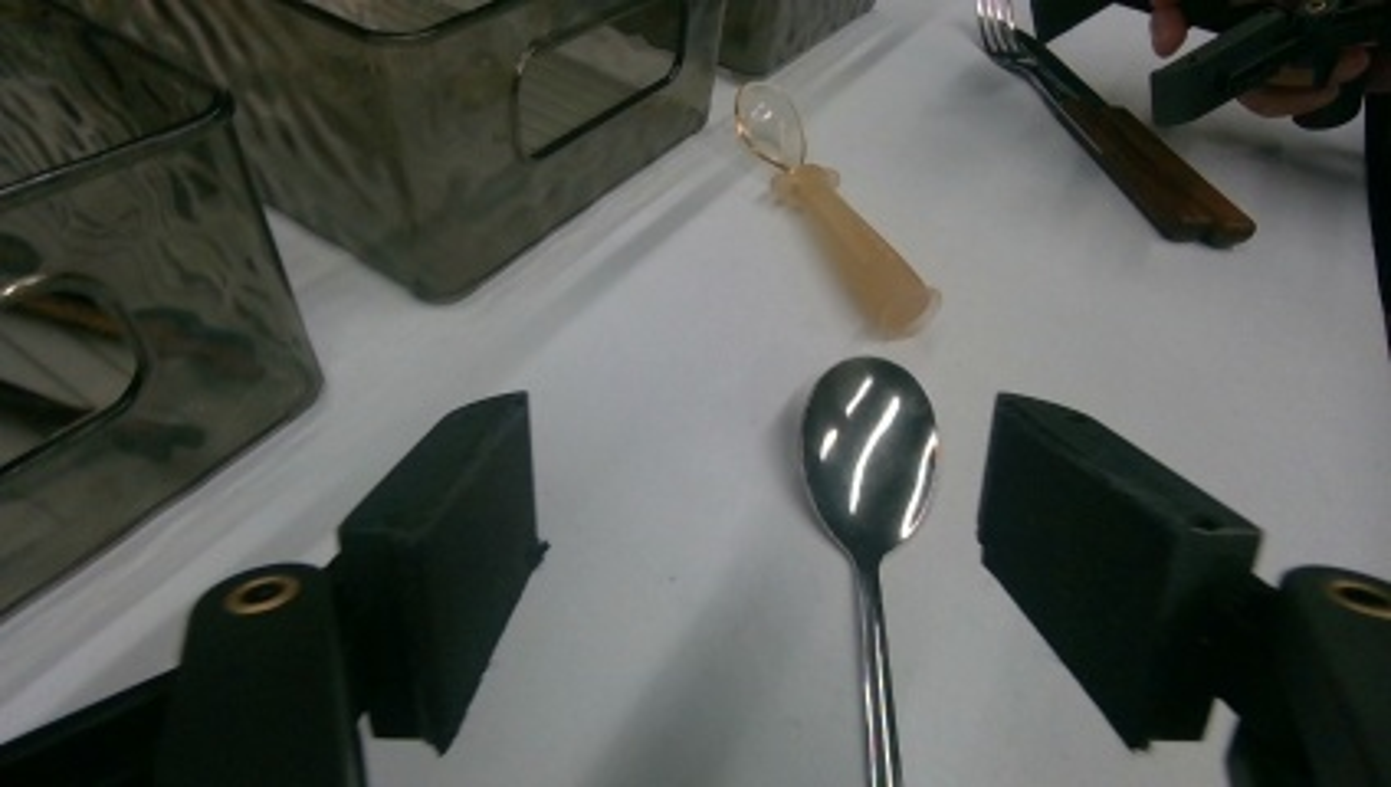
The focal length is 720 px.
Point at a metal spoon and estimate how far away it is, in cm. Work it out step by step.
Pixel: (871, 450)
Edges: (869, 359), (869, 746)
Apparent size = 746 - 359 = 387 px
Real size ≈ 9.2 cm
Depth = focal length × real size / apparent size = 720 × 9.2 / 387 = 17.1 cm
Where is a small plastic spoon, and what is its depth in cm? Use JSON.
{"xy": [897, 300], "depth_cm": 21.4}
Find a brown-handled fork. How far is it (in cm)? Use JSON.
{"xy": [1172, 191], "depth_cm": 28.6}
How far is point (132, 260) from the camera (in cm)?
12.3
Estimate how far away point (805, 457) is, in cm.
18.0
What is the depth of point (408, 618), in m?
0.067
